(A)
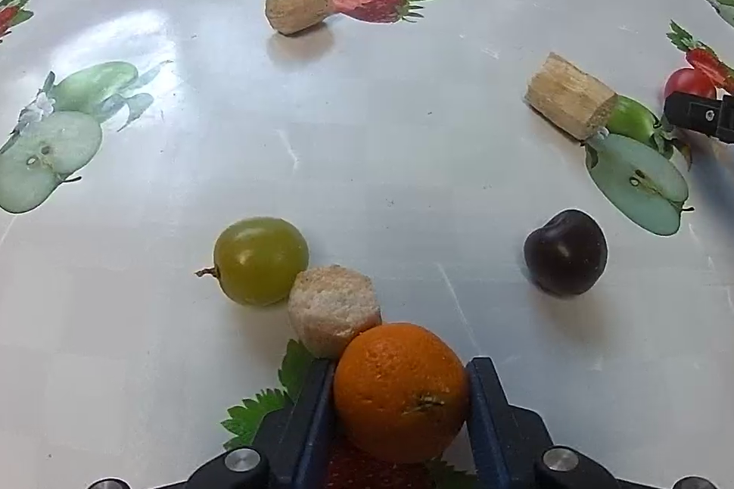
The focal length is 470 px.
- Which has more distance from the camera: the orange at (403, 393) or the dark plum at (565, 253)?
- The dark plum.
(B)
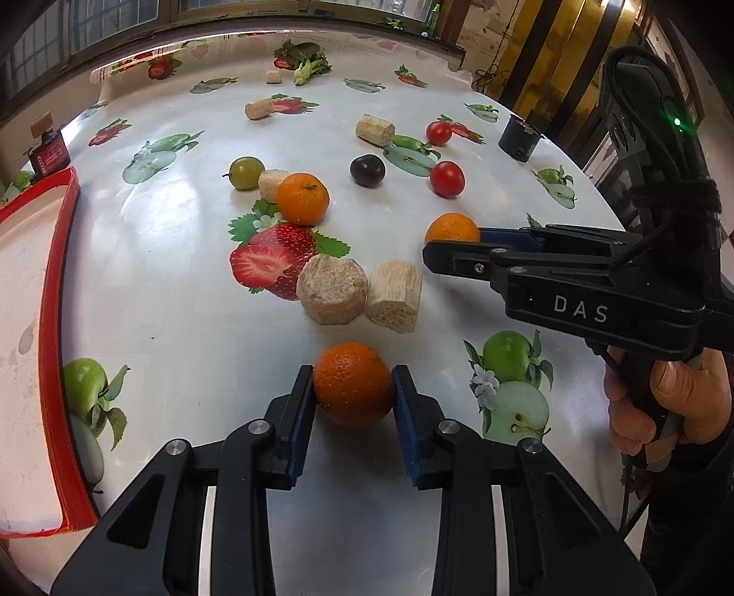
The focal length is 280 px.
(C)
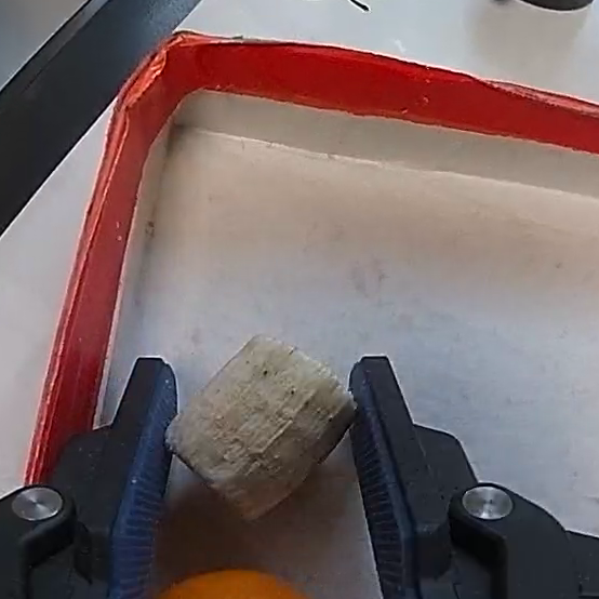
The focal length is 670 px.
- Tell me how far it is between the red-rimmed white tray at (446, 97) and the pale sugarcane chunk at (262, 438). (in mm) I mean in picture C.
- 85 mm.
